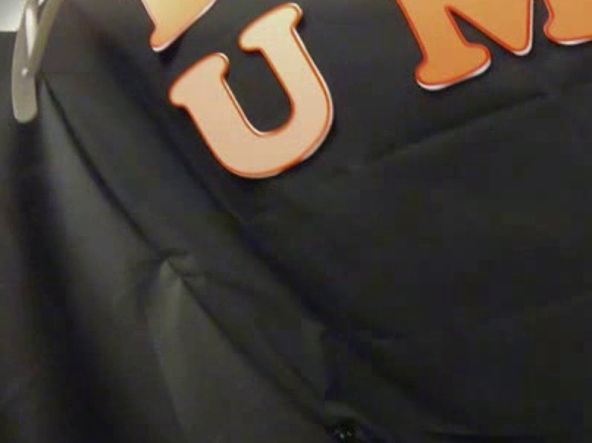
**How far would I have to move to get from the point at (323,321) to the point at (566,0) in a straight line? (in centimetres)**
81.7

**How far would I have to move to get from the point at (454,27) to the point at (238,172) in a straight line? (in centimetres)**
48.3

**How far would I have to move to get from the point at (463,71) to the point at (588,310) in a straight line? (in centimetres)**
49.7

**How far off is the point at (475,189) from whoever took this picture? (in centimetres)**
71.0

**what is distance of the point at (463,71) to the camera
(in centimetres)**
67.1

